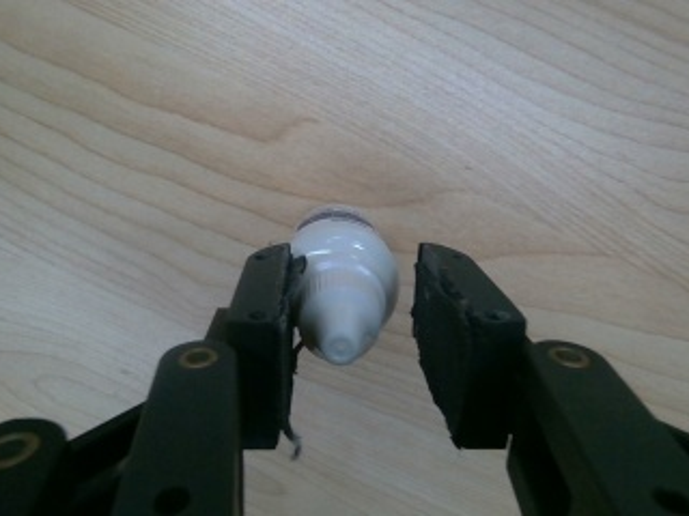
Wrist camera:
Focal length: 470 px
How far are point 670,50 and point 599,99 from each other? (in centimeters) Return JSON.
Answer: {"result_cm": 2.4}
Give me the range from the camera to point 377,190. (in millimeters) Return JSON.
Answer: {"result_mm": 156}
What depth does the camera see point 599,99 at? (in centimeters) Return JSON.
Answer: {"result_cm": 15.2}
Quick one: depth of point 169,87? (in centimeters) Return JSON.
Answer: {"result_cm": 14.7}
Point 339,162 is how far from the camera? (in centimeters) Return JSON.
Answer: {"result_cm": 15.4}
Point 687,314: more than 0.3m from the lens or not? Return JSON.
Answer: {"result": false}
